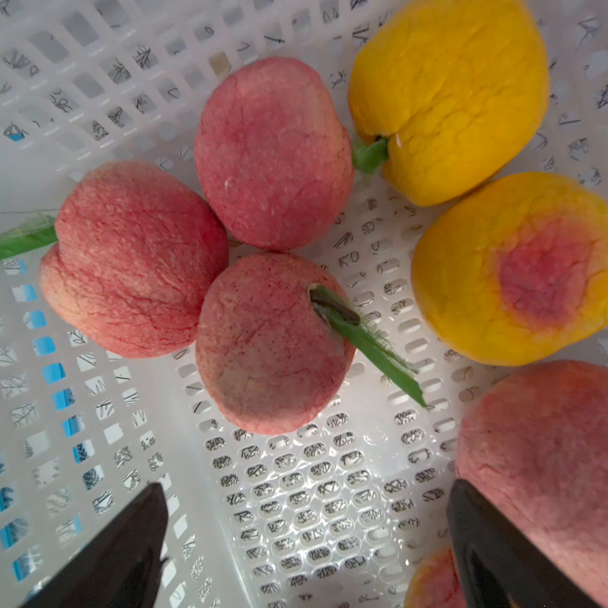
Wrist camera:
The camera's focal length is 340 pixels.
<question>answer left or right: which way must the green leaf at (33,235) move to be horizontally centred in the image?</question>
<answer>right</answer>
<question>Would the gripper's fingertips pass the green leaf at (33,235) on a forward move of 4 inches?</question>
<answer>yes</answer>
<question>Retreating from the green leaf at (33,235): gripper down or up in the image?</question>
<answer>down</answer>
